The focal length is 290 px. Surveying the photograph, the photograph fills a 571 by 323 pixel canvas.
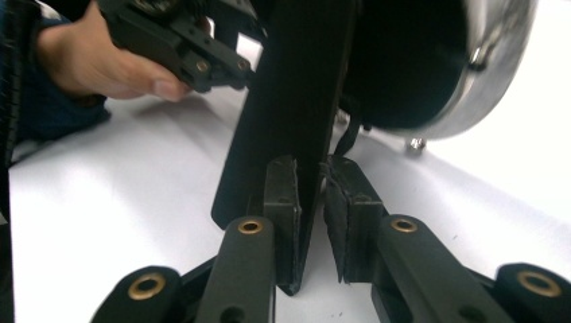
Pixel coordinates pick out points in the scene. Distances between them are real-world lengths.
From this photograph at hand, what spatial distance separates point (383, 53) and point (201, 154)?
0.15 m

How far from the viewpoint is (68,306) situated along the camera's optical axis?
154mm

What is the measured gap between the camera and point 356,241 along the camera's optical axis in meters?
0.07

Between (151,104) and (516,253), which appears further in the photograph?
(151,104)

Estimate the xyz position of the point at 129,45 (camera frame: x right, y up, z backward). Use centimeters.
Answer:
(-8.9, 6.7, -16.7)

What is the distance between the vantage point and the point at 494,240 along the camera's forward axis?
0.14 meters

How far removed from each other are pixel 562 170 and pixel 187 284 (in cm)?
20.9

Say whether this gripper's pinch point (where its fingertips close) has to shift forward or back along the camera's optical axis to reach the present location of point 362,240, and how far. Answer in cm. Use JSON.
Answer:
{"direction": "back", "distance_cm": 3.8}

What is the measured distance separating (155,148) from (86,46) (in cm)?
8.3

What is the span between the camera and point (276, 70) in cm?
13.3

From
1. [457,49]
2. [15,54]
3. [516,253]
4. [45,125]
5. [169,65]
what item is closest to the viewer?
[457,49]

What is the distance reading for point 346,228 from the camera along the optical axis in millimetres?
75

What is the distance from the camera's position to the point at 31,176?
232 mm

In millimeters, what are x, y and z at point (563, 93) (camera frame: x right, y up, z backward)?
(198, 48, -207)

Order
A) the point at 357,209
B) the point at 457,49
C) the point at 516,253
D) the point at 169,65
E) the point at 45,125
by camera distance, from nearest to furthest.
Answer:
1. the point at 357,209
2. the point at 457,49
3. the point at 516,253
4. the point at 169,65
5. the point at 45,125

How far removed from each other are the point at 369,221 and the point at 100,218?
188 millimetres

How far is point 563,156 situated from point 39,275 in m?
0.32

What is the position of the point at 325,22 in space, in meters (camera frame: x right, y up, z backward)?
(0.016, 0.056, -0.117)

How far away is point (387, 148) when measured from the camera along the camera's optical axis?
19.8 cm

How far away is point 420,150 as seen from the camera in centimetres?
19.2

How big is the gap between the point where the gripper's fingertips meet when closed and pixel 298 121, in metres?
0.02

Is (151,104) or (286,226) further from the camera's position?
(151,104)

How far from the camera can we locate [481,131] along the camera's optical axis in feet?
0.64

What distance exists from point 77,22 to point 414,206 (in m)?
0.24

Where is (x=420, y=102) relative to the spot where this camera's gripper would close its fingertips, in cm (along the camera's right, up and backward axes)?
(4.9, 3.1, -1.2)

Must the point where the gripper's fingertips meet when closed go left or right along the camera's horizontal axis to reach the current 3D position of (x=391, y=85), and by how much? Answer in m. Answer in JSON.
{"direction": "right", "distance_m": 0.040}

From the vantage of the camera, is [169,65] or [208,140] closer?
[169,65]
